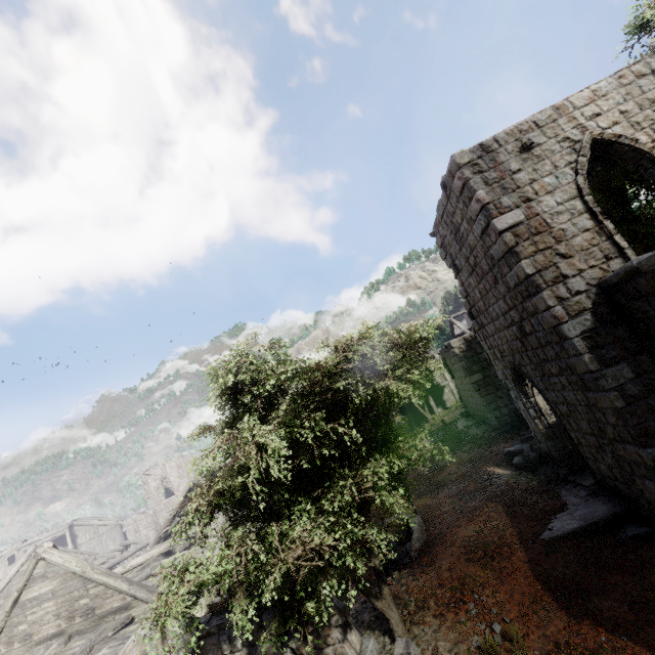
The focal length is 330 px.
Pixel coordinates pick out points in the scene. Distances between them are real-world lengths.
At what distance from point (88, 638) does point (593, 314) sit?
17837mm

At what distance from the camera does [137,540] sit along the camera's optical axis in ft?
103

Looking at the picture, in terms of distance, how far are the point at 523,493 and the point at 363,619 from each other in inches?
248

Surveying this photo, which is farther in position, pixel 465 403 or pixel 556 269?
pixel 465 403

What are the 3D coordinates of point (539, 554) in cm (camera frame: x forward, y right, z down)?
(804, 521, 556)

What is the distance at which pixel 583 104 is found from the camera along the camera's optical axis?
825cm

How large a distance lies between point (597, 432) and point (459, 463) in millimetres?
7988

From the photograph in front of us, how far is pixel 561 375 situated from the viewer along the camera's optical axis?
8.47m

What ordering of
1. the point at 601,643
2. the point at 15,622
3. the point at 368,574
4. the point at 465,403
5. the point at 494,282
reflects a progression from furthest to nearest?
the point at 465,403 > the point at 15,622 > the point at 368,574 > the point at 494,282 > the point at 601,643

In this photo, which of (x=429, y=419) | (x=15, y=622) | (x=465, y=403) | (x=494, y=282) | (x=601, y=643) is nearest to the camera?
(x=601, y=643)

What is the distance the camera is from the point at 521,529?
9.02 meters

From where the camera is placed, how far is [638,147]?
7781 mm

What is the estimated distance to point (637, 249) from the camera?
1031 centimetres

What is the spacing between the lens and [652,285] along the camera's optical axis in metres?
6.14

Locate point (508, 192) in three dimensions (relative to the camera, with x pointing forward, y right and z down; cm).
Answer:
(817, 451, -336)

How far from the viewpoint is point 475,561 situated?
8.62m

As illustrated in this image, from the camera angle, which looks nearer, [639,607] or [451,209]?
[639,607]

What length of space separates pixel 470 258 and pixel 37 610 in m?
20.0

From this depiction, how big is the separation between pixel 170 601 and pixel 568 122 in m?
12.9

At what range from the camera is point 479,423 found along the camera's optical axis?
1891 cm

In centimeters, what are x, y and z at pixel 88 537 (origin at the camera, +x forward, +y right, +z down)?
(4503, -3286, 2892)

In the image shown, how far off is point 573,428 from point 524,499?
2.89 m

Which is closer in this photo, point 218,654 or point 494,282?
point 218,654
